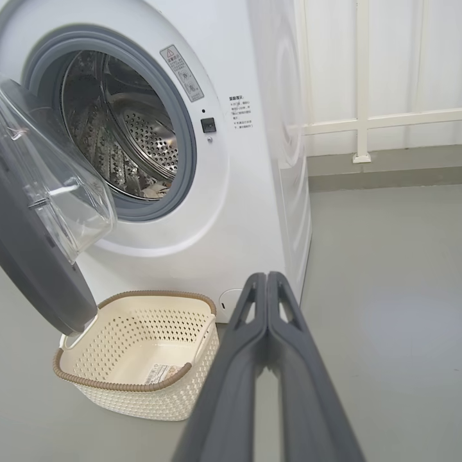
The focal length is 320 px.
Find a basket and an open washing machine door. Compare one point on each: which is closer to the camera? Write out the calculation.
Basket: at (148, 403), depth ≈ 47.2 cm
Open washing machine door: at (6, 211), depth ≈ 24.6 cm
Compare the depths: 24.6 < 47.2
Closer to the camera: open washing machine door
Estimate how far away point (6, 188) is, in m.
0.241
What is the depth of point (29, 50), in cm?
47.3
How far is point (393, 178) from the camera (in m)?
1.163
